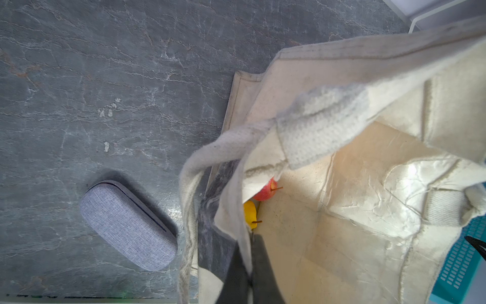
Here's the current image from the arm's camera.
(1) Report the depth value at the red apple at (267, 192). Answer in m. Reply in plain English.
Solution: From where the picture was taken, the red apple at (267, 192) is about 0.320 m away.
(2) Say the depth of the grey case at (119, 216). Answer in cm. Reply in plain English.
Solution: The grey case at (119, 216) is at a depth of 24.6 cm.
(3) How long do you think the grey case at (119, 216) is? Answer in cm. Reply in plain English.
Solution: The span of the grey case at (119, 216) along its longest direction is 15.9 cm.
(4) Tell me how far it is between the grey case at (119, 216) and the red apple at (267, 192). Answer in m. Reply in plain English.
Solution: Going straight from the grey case at (119, 216) to the red apple at (267, 192) covers 0.237 m.
